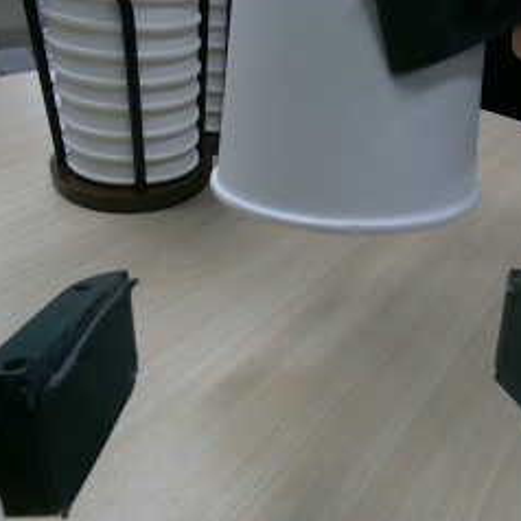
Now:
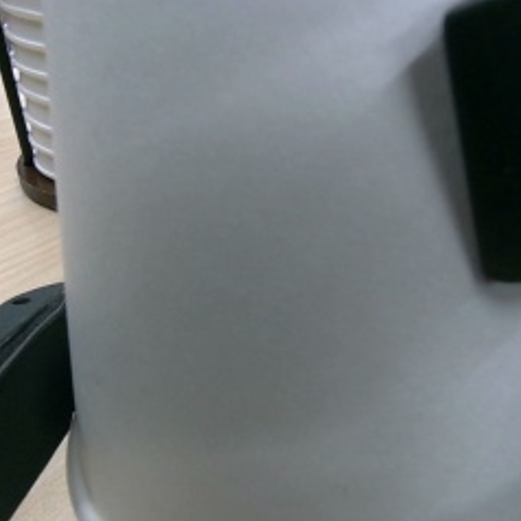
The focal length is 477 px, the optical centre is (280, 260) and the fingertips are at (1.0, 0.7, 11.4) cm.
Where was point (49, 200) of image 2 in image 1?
[81, 198]
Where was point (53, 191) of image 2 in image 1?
[86, 189]
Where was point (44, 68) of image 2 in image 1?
[80, 71]
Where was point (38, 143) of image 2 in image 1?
[71, 142]
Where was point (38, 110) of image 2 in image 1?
[73, 111]
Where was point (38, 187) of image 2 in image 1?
[70, 184]
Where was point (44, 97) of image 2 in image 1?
[81, 99]
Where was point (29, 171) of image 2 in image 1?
[61, 170]
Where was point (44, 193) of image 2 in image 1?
[77, 191]
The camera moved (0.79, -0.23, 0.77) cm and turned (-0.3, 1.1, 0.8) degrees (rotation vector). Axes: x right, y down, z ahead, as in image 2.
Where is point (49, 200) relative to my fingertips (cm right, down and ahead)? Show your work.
In image 1: (81, 198)
Lens distortion: small
With the camera's turn undone = (81, 198) rotated by (0.3, -1.1, -0.8) degrees = (69, 198)
Disparity in x = 69 - 49 = 20 px
Pixels from centre = 69 - 280 = -211 px
Depth = (focal length × move right - pixels from centre × move ahead) / disparity = (477 × 0.79 - (-211) × 0.77) / 20 = (376.83 - (-162.47)) / 20 = 539.3 / 20 = 27.0 cm
Right of the camera = (x - centre x) × depth / focal length = (49 - 280) × 27.0 / 477 = -13.1 cm
Down from the camera = (y - centre y) × depth / focal length = (200 - 260) × 27.0 / 477 = -3.4 cm
From the fingertips = (right, down, depth) - fingertips = (-13.1, -3.4, 27.0) - (1.0, 0.7, 11.4) = (-14.1, -4.1, 15.6) cm
Between the fingers? no
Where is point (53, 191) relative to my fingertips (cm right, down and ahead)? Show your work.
In image 1: (86, 189)
Lens distortion: small
With the camera's turn undone = (86, 189) rotated by (0.3, -1.1, -0.8) degrees = (74, 189)
Disparity in x = 74 - 53 = 21 px
Pixels from centre = 74 - 280 = -206 px
Depth = (focal length × move right - pixels from centre × move ahead) / disparity = (477 × 0.79 - (-206) × 0.77) / 21 = (376.83 - (-158.62)) / 21 = 535.45 / 21 = 25.5 cm
Right of the camera = (x - centre x) × depth / focal length = (53 - 280) × 25.5 / 477 = -12.1 cm
Down from the camera = (y - centre y) × depth / focal length = (191 - 260) × 25.5 / 477 = -3.7 cm
From the fingertips = (right, down, depth) - fingertips = (-12.1, -3.7, 25.5) - (1.0, 0.7, 11.4) = (-13.1, -4.4, 14.1) cm
Between the fingers? no
